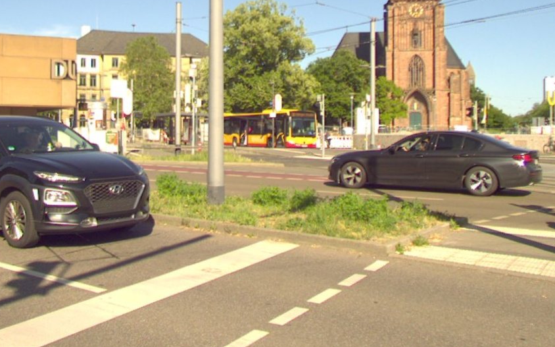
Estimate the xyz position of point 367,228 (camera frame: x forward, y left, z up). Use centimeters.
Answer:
(886, -113, -68)

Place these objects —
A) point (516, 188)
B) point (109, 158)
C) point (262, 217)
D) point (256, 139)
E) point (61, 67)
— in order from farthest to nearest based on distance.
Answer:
point (256, 139) → point (61, 67) → point (516, 188) → point (262, 217) → point (109, 158)

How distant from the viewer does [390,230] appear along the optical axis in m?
8.88

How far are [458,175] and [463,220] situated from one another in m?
5.37

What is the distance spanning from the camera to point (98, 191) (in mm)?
7493

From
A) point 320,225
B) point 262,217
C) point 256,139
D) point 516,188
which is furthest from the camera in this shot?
point 256,139

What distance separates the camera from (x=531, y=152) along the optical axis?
15.1 meters

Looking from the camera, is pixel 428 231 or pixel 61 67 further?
pixel 61 67

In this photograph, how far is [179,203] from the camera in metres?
11.5

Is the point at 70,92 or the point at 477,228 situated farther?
the point at 70,92

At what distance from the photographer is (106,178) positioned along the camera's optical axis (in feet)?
24.7

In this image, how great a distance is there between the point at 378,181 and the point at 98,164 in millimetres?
9902

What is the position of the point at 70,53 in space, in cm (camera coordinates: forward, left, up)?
(4359, 1440, 803)

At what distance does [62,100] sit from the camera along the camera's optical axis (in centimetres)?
4348

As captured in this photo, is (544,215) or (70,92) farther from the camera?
(70,92)

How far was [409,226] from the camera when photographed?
9457mm

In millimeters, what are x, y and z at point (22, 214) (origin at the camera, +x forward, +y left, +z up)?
(7256, 2922, -475)

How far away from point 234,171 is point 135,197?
15.2 metres

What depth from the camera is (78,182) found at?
24.0 ft

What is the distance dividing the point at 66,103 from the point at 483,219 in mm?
36821

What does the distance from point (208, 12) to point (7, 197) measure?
16.6ft

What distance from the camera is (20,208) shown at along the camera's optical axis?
24.3 ft

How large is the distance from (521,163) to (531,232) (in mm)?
5453
